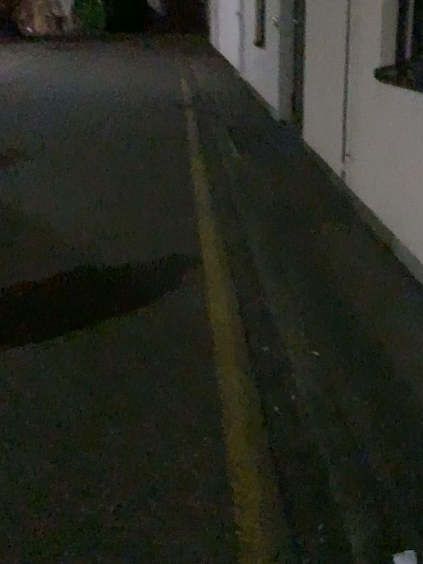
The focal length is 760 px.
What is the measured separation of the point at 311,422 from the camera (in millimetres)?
2570

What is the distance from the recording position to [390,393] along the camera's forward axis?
2682mm

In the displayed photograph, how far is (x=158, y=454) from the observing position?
2.42m

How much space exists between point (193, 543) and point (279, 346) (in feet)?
3.97

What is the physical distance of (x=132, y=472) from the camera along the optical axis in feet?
7.65

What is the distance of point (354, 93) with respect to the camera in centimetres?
474

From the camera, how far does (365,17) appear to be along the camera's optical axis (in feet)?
14.3

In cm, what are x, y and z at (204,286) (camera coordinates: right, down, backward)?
(-3, 2, -378)

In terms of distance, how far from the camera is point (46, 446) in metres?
2.46

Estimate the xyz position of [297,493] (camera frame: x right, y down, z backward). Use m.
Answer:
(0.25, 0.61, -2.24)

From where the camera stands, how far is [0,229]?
4.53 m

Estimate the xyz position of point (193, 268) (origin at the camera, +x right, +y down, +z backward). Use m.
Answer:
(-0.09, -0.07, -4.01)

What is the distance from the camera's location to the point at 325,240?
4.24m
